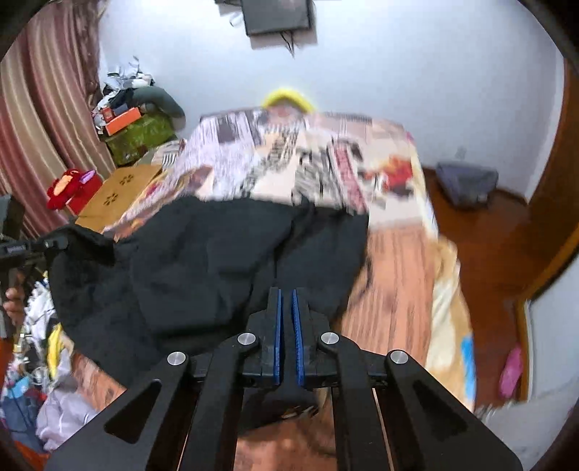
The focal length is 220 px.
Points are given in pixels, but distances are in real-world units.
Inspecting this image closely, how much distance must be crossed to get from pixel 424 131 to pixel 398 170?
988mm

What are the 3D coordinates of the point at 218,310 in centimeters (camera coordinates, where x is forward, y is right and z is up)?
(23.1, -7.1, -7.8)

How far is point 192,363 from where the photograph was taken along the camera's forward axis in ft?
0.21

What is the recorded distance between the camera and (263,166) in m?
0.55

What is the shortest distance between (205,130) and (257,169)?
309 millimetres

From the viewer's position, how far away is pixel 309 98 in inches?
47.64

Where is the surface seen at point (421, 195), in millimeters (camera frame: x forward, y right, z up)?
(480, 350, 110)

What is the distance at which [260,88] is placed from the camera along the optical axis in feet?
4.02

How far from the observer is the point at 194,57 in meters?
1.08

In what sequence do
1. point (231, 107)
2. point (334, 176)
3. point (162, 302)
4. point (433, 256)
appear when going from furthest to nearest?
1. point (231, 107)
2. point (334, 176)
3. point (433, 256)
4. point (162, 302)

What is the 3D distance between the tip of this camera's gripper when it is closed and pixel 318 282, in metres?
0.17

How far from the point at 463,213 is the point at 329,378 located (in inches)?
58.91

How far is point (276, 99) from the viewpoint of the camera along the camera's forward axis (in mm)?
1242

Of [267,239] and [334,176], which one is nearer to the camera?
[267,239]

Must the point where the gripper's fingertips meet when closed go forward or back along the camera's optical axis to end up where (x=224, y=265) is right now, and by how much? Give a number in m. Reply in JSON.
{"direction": "forward", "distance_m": 0.154}

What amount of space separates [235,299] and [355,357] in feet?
0.67

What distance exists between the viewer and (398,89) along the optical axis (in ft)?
3.20

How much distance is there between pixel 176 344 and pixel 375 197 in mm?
476

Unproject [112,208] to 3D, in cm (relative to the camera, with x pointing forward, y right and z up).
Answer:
(68.1, -66.7, 12.0)

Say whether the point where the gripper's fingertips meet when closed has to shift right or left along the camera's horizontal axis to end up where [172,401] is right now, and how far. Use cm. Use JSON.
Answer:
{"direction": "left", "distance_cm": 3.1}

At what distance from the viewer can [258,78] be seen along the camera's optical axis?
1166 mm

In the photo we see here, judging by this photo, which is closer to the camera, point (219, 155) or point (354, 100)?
point (219, 155)

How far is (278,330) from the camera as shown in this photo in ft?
0.26

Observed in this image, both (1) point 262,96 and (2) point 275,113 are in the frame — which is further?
(1) point 262,96

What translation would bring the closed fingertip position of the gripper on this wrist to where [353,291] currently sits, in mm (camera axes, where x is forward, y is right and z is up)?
(147, 90, -31)

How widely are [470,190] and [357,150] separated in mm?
984

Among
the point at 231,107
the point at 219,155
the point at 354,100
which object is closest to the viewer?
the point at 219,155
